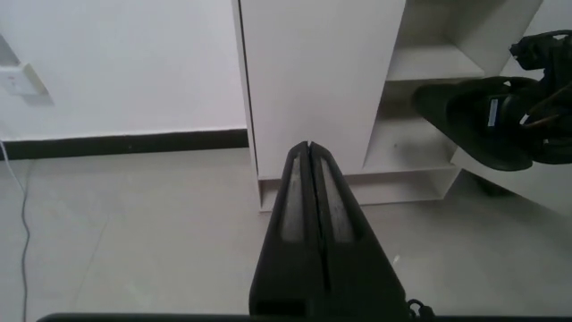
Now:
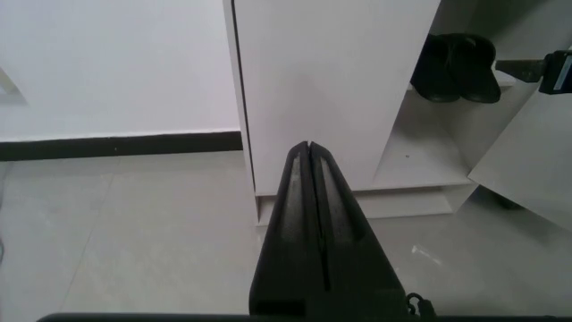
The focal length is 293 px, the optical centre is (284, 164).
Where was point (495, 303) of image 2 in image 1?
[480, 277]
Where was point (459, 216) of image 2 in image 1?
[447, 202]
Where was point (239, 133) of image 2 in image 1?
[244, 130]
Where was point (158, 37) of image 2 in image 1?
[172, 43]
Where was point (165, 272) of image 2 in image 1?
[177, 253]
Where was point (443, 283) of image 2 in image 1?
[432, 260]
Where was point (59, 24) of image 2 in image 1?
[86, 33]
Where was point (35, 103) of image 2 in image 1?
[60, 104]
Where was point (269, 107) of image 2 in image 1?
[270, 95]
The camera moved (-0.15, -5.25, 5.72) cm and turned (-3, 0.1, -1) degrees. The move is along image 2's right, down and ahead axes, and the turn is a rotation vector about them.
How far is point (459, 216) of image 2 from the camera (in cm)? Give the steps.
Match in image 1: (447, 202)
Lens distortion: small
With the camera's turn undone = (447, 202) rotated by (3, -0.1, 1) degrees = (445, 189)
Shift in y = 189 - 216 = -27 px
Pixels from centre = 189 - 164 = 25 px
Depth = (focal length * move down - pixels from centre * move ahead) / shift = (293 * (-5.25) - 25 * 5.72) / (-27) = (-1538.25 - 143) / (-27) = -1681.25 / (-27) = 62.3 cm
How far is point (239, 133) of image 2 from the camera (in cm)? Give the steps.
Match in image 1: (244, 130)
Lens distortion: small
With the camera's turn undone = (244, 130) rotated by (3, -0.1, 1) degrees = (244, 114)
Shift in y = 114 - 133 = -19 px
Pixels from centre = 114 - 164 = -50 px
Depth = (focal length * move down - pixels from centre * move ahead) / shift = (293 * (-5.25) - (-50) * 5.72) / (-19) = (-1538.25 - (-286)) / (-19) = -1252.25 / (-19) = 65.9 cm
